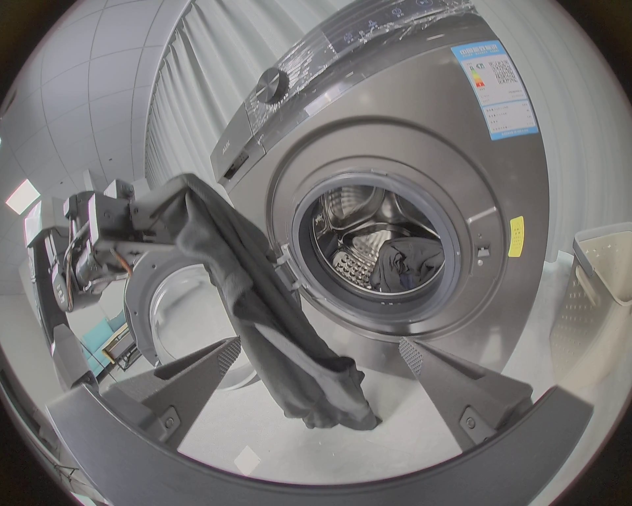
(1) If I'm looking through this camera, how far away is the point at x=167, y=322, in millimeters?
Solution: Depth: 293 millimeters.
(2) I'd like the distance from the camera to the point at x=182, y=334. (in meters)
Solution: Close to 0.314 meters.
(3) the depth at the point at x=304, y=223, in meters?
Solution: It's about 0.349 meters away.
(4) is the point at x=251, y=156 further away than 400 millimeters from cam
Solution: no
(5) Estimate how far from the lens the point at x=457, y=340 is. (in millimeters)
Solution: Around 259 millimeters.
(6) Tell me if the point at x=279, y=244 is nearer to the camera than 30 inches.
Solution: yes
